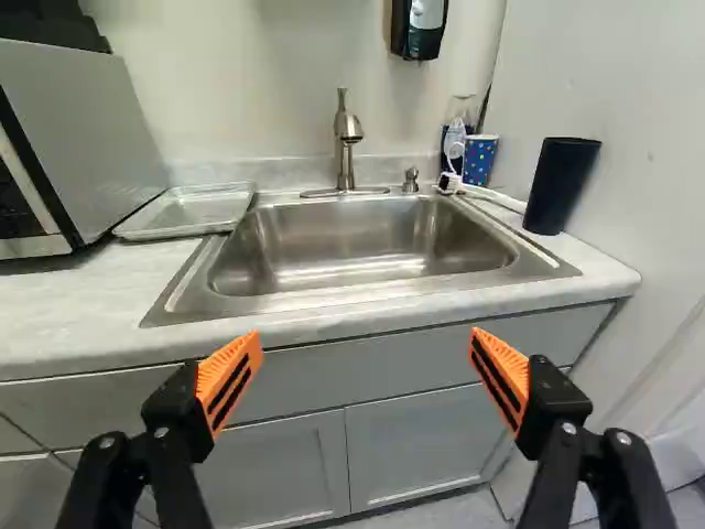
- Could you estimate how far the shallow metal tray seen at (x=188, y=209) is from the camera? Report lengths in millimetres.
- Close to 675 millimetres.
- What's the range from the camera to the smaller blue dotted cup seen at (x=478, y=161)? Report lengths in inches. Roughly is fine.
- Its depth is about 28 inches.
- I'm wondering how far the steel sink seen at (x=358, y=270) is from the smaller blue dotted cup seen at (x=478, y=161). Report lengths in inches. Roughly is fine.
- Best guess: 18 inches.
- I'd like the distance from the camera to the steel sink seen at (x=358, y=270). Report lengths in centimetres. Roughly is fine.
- Somewhere near 78 centimetres.
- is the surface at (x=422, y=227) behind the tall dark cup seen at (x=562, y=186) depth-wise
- yep
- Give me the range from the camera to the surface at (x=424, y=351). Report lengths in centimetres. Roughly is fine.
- Roughly 40 centimetres from the viewpoint.
